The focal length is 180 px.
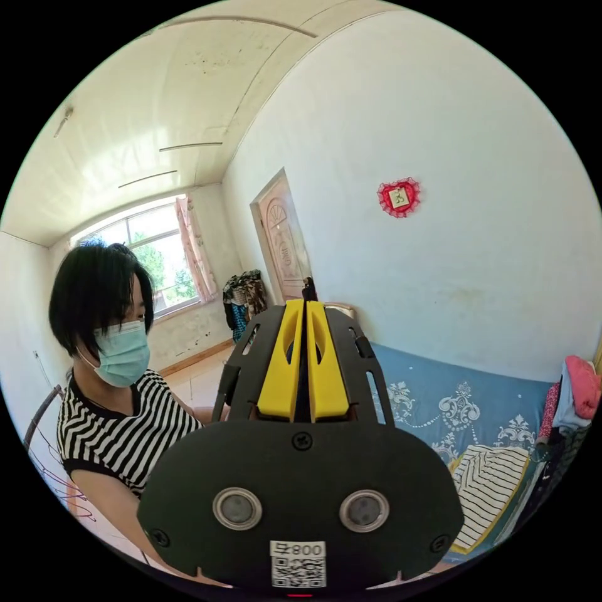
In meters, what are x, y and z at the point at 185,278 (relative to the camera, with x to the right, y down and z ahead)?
(-2.384, -0.559, 3.046)

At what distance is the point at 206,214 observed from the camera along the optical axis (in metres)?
2.985

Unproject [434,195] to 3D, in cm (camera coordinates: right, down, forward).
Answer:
(71.9, -61.0, 68.7)

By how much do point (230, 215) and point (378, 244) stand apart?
3205 millimetres

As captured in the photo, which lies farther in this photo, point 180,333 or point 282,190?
point 180,333

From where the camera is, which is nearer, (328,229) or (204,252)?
(328,229)

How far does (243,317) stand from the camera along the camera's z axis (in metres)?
2.888

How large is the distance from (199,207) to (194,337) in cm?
263.9

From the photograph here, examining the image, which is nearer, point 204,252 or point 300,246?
point 300,246

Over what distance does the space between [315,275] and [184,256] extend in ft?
9.460

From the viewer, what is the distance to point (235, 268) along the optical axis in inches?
135.49

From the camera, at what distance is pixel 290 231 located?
1.950 meters

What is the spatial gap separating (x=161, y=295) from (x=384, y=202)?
382.4 centimetres

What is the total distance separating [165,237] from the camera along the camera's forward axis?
274.9cm

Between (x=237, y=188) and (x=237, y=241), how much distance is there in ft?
3.488

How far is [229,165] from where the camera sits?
2495mm

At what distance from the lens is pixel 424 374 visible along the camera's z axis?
3.055 ft

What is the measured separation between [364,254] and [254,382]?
1.324 m

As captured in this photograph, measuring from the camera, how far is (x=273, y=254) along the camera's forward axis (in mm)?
2529

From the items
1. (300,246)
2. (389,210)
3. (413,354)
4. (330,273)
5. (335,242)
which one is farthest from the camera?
(300,246)

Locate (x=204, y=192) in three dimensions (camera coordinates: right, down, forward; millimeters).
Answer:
(-2085, -2390, 2874)

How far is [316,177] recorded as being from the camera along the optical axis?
1.275 meters

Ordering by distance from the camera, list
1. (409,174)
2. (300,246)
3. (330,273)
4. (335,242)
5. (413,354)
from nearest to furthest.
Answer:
(409,174) < (413,354) < (335,242) < (330,273) < (300,246)
